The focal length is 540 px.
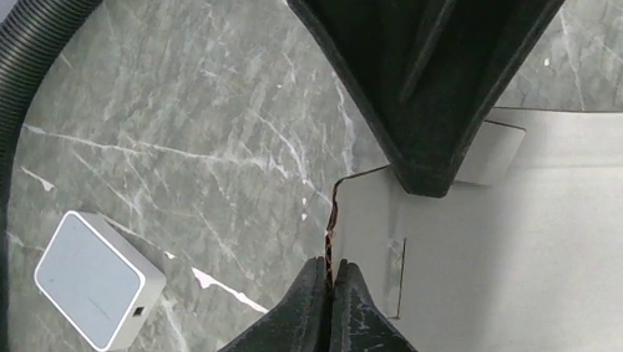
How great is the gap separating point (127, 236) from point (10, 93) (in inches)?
7.21

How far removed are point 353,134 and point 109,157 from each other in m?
0.223

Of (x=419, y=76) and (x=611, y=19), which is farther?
(x=611, y=19)

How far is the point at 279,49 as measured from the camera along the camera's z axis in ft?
1.316

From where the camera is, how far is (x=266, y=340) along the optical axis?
0.292 feet

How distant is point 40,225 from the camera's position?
1.605 feet

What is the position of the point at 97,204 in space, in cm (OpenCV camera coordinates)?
(-17.6, 2.5, 46.1)

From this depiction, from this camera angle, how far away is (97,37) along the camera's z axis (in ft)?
1.635

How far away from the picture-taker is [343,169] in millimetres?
359

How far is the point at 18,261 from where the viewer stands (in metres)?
0.494

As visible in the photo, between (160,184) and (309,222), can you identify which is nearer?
(309,222)

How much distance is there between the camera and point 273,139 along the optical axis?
0.389 meters

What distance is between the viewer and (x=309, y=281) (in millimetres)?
121

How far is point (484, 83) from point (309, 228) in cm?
23.6

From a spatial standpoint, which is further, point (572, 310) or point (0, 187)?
point (0, 187)

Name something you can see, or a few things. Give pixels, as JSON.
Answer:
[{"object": "paper box", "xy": [567, 243]}]

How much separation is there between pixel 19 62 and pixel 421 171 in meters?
0.458

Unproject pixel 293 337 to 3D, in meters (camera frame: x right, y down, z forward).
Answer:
(-0.003, 0.027, 0.090)
